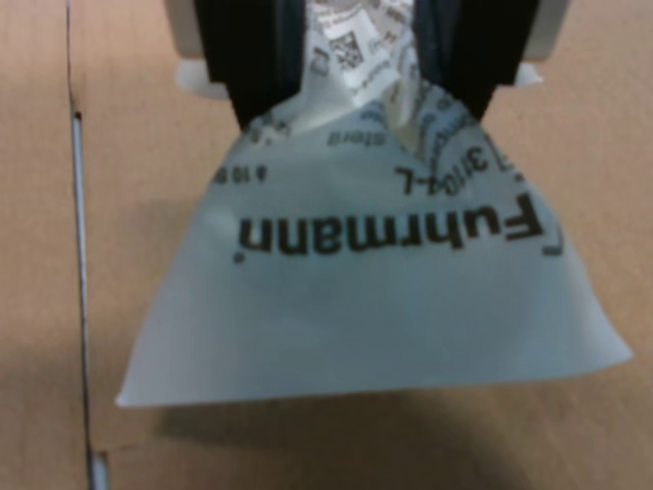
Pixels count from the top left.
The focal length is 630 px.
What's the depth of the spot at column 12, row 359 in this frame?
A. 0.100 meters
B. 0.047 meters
A
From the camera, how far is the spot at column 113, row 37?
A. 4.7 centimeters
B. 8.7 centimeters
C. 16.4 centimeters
C
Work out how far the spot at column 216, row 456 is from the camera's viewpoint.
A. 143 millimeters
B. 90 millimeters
B
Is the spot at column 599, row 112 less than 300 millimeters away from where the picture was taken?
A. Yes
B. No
A
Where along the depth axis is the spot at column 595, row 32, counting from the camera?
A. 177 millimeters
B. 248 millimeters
A
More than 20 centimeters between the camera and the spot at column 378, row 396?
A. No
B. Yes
A
